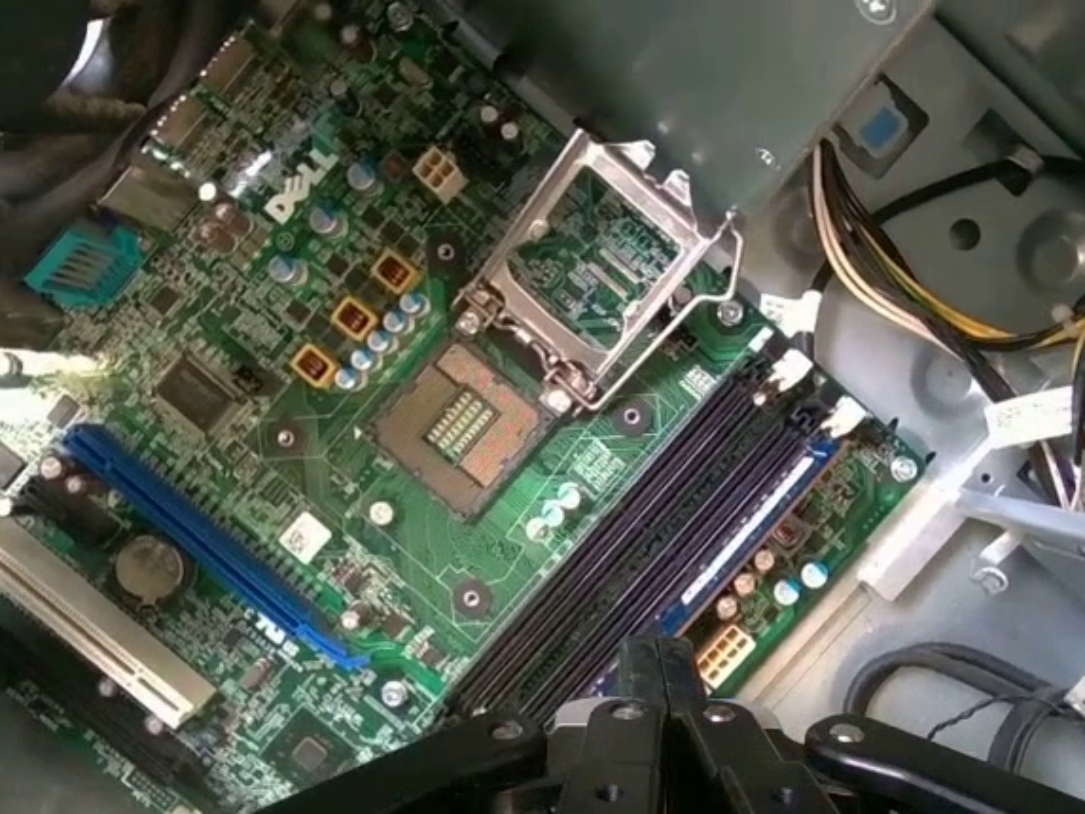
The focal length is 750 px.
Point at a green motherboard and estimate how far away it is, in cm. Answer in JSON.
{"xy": [281, 354], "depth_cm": 22.5}
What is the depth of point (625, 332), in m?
0.212
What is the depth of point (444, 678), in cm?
23.3
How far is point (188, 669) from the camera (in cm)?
22.8
